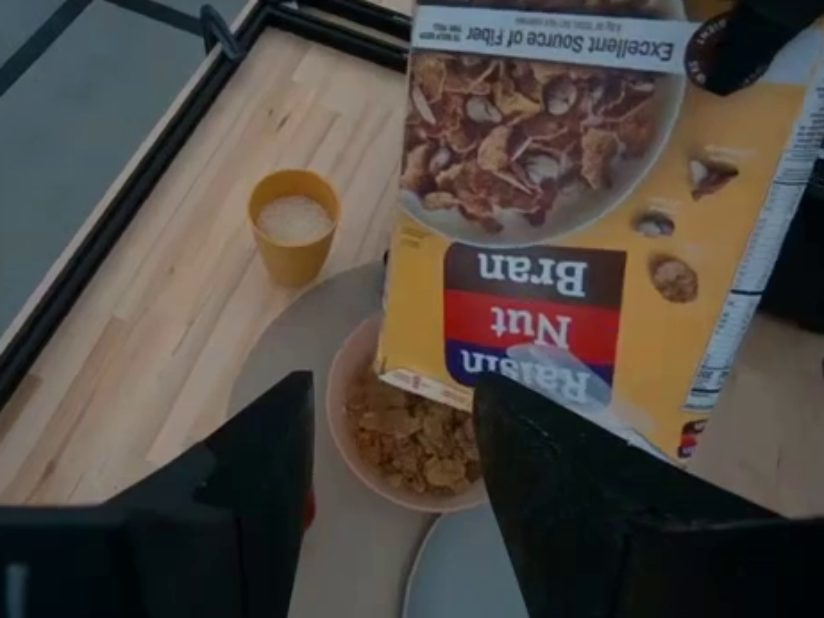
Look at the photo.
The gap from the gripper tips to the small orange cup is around 40.5 centimeters.
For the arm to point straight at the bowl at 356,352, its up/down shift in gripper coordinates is 15.1 centimeters down.
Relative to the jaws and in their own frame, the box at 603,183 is 13.1 centimeters right, 0.8 centimeters up and 23.1 centimeters forward.
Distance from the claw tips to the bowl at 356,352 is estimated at 37.9 centimeters.
